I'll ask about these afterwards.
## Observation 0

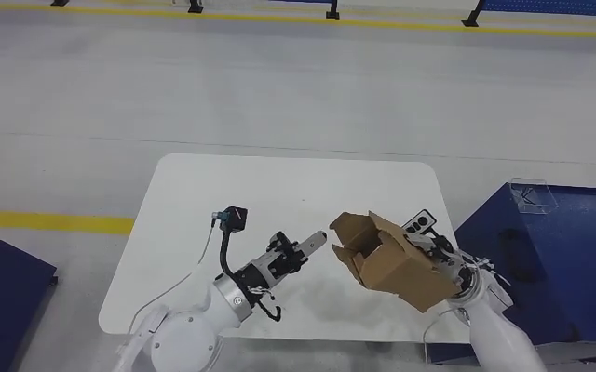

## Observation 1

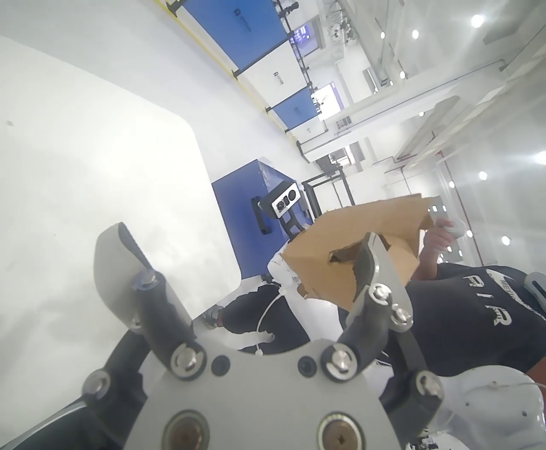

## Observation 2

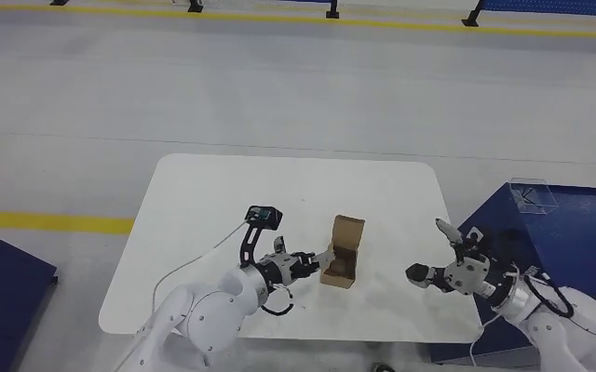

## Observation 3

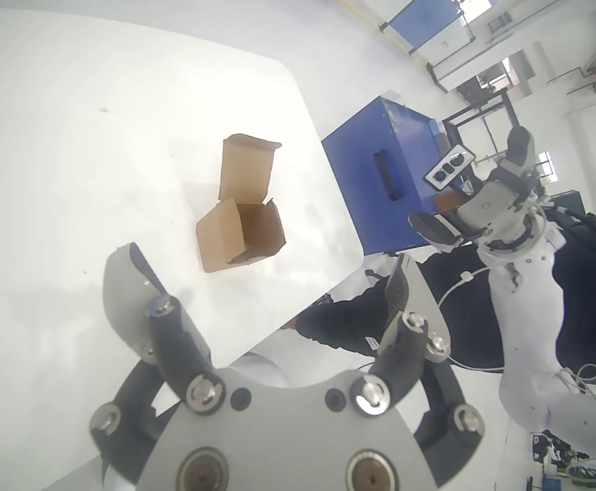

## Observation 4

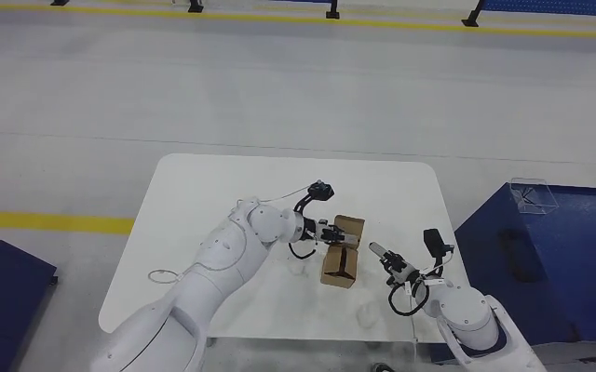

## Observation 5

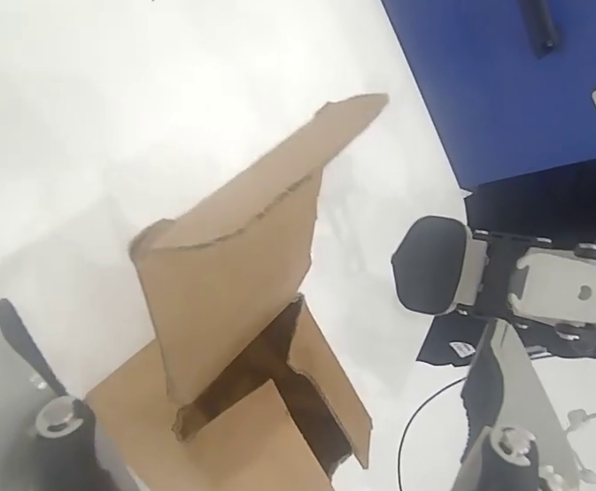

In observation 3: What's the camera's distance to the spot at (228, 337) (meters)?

About 0.34 m from the camera.

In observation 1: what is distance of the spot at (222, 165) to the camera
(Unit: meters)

Depth: 2.20 m.

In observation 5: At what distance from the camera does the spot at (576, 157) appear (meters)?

Maybe 0.50 m.

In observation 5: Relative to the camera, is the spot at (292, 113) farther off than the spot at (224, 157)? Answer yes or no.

yes

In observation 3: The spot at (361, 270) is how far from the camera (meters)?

I'd estimate 1.79 m.

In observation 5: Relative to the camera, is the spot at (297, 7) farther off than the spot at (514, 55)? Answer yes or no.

no

